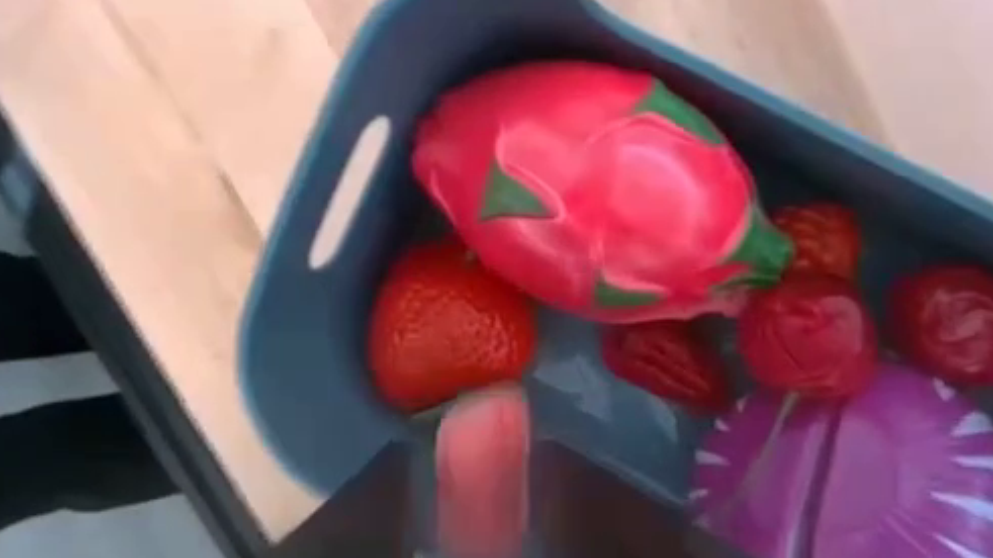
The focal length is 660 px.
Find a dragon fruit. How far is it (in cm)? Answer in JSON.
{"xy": [597, 182], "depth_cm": 11.4}
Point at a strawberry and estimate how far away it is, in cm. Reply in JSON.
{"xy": [449, 326], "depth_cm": 14.0}
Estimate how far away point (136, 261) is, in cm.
20.7
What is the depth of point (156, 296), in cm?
20.8
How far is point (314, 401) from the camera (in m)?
0.141
